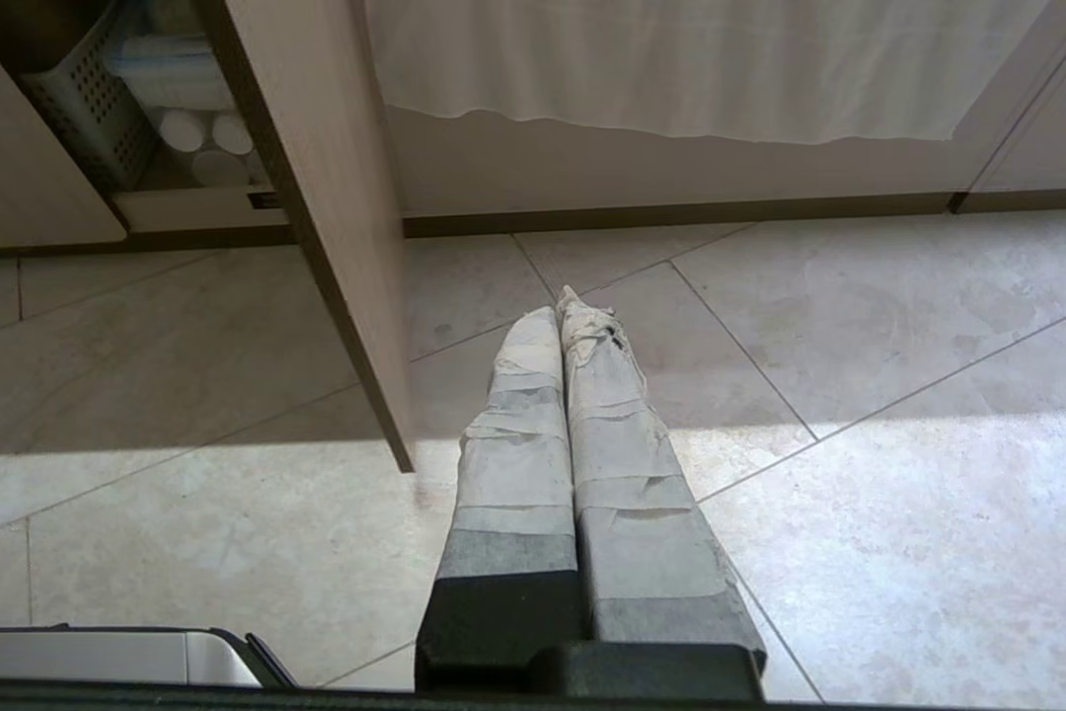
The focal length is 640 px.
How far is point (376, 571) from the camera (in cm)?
74.0
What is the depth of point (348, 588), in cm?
73.0
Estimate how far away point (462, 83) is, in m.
0.784
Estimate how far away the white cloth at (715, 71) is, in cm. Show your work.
True span ≈ 77.8 cm
Edge pixels: (377, 71), (995, 71)
Span in the image = 995 - 377 = 618 px
Depth = focal length * true span / span in the image = 640 * 77.8 / 618 = 80.6 cm
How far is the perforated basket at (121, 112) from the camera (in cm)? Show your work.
True span ≈ 17.9 cm
Edge pixels: (74, 48), (151, 153)
Span in the image = sqrt((151 - 74)^2 + (153 - 48)^2) = 130 px
Depth = focal length * true span / span in the image = 640 * 17.9 / 130 = 88.1 cm
